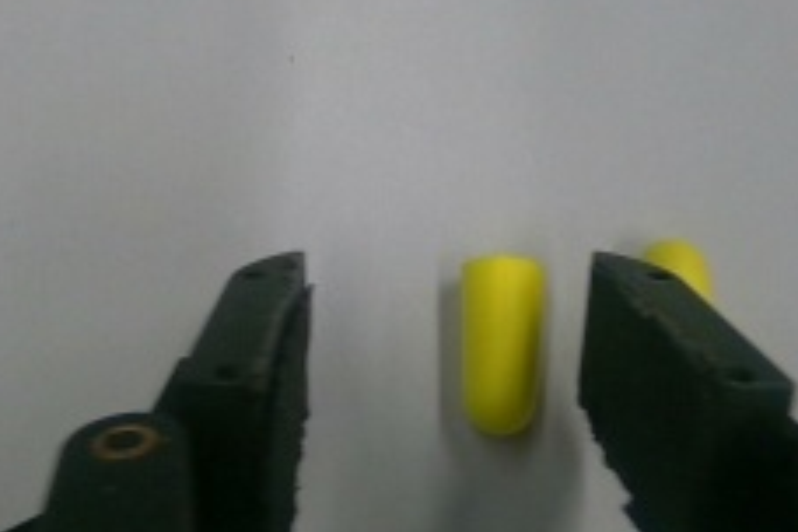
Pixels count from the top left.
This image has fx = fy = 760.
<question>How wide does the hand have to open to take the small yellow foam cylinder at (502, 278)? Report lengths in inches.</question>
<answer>0.4 in</answer>
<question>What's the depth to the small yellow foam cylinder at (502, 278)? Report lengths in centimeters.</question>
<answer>11.1 cm</answer>
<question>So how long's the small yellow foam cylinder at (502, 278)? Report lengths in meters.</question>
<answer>0.025 m</answer>
